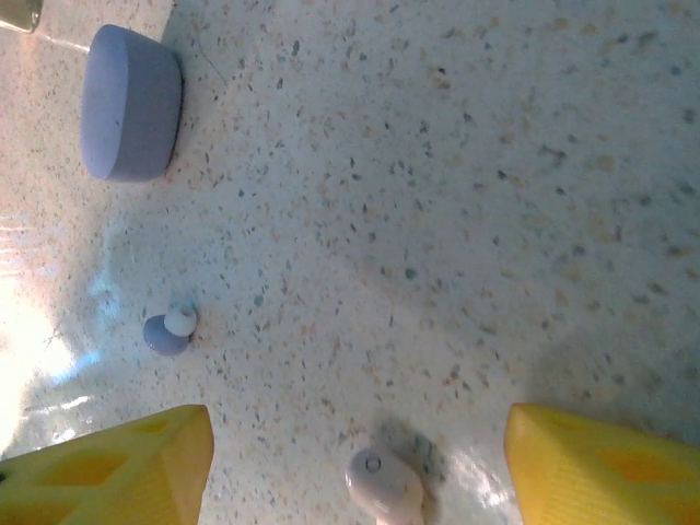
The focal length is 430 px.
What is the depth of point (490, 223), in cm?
9.9
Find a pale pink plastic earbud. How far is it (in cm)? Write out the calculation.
Position in the image: (385, 487)
Endpoints: (347, 485), (422, 485)
Span in pixels = 422 - 347 = 75 px
Physical span ≈ 2.0 cm
Depth = focal length * physical span / span in pixels = 430 * 2.0 / 75 = 11.5 cm
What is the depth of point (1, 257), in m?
0.35
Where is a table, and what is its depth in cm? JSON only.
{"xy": [459, 219], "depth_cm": 10.4}
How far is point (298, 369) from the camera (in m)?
0.14
